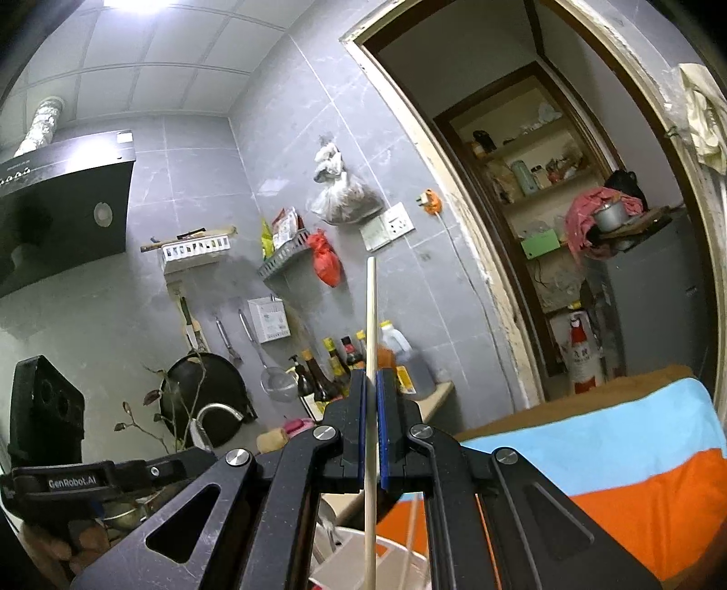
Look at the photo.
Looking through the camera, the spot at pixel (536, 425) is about 0.384 metres away.
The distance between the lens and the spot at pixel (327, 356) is 1.067 metres.
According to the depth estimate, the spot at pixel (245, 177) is 1.162 metres from the camera.
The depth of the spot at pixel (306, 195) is 0.962 metres.
